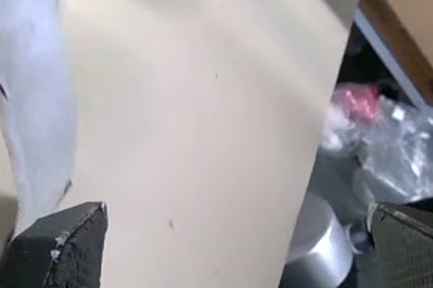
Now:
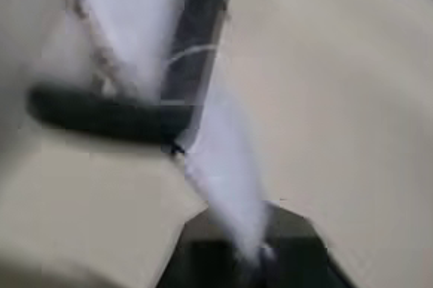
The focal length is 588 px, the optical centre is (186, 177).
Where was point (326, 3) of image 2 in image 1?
[244, 0]
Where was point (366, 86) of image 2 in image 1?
[265, 67]
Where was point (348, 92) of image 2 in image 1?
[249, 68]
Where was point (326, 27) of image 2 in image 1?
[241, 17]
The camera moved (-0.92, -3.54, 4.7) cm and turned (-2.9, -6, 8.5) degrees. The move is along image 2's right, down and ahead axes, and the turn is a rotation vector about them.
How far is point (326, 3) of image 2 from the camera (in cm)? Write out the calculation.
In image 1: (244, 0)
Lens distortion: small
Corrected for the turn = (244, 0) rotated by (2.9, 6, -8.5) degrees = (278, -47)
Parallax in y = -47 − 3 = -50 px
Pixels from centre = -47 − 177 = -224 px
Depth = (focal length × move down − pixels from centre × move ahead) / parallax = (588 × (-3.54) − (-224) × 4.7) / (-50) = (-2081.52 − (-1052.8)) / (-50) = -1028.72 / (-50) = 20.6 cm
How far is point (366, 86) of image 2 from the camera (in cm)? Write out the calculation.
In image 1: (265, 67)
Lens distortion: small
Corrected for the turn = (265, 67) rotated by (2.9, 6, -8.5) degrees = (310, 18)
Parallax in y = 18 − 86 = -68 px
Pixels from centre = 18 − 177 = -159 px
Depth = (focal length × move down − pixels from centre × move ahead) / parallax = (588 × (-3.54) − (-159) × 4.7) / (-68) = (-2081.52 − (-747.3)) / (-68) = -1334.22 / (-68) = 19.6 cm
